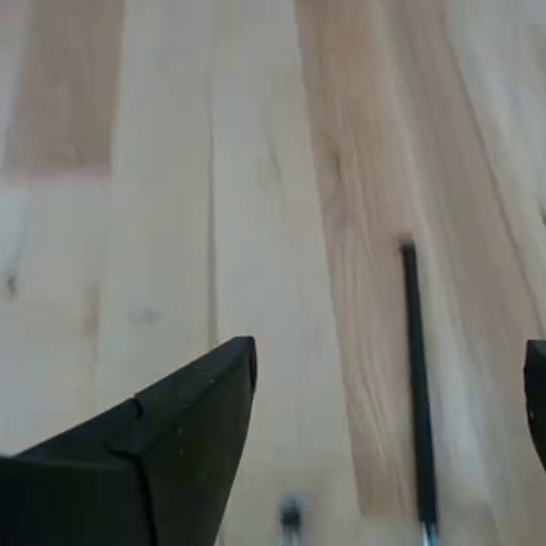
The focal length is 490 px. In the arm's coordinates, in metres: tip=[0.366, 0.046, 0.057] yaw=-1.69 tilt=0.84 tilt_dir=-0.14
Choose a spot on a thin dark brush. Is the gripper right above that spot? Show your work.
Thin dark brush: pixel (419, 390)
Spot straight below the gripper: (365, 422)
Offset right in the image ≈ 0.020 m
Offset up in the image ≈ 0.011 m
Image right, in the arm's axes = (cos(yaw), sin(yaw)) = (cos(-1.69), sin(-1.69)) = (-0.119, -0.993)
Image up, in the arm's axes = (-sin(yaw), cos(yaw)) = (0.993, -0.119)
Move = offset right · image right + offset up · image up = 0.020 · (-0.119, -0.993) + 0.011 · (0.993, -0.119) = (0.009, -0.021) m
Goal = tip + move = (0.366, 0.046) + (0.009, -0.021) = (0.375, 0.025) m
Distance to move = √(0.009² + (-0.021)²) = 0.023 m
Lined up (within 0.02 m)? 0.023 ≥ 0.02, so no
